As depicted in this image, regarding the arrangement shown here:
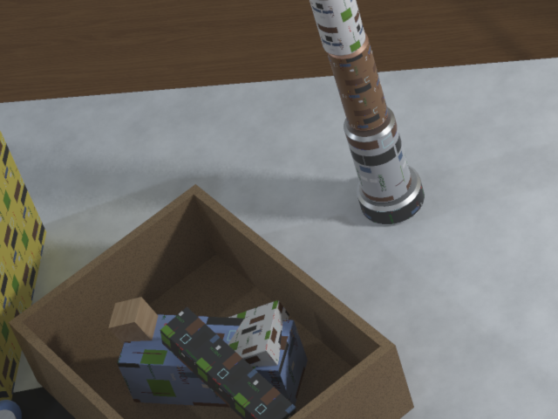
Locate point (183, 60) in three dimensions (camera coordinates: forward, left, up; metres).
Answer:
(4.572, 0.193, 0.301)

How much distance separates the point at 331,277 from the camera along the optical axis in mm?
2889

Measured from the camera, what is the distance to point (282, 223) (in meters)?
2.973

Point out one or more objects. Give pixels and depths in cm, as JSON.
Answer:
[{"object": "can", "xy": [379, 161], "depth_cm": 284.7}, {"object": "box", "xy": [260, 334], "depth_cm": 271.8}]

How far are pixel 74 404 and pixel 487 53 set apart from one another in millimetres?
1821

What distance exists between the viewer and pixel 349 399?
103.44 inches

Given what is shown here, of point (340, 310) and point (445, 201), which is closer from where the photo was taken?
point (340, 310)

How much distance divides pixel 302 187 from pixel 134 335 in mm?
366

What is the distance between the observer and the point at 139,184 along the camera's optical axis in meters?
3.083

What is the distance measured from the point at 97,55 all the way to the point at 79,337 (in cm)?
183.8

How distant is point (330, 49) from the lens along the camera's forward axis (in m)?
2.725

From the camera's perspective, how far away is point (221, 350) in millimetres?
2688

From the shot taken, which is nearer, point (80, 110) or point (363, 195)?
point (363, 195)

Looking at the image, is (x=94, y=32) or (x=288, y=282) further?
(x=94, y=32)

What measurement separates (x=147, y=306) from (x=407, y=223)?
1.215 feet

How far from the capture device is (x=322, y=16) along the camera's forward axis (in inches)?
105.67

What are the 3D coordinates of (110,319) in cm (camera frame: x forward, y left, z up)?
(289.3, 21.6, -14.1)

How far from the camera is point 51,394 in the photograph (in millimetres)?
2855
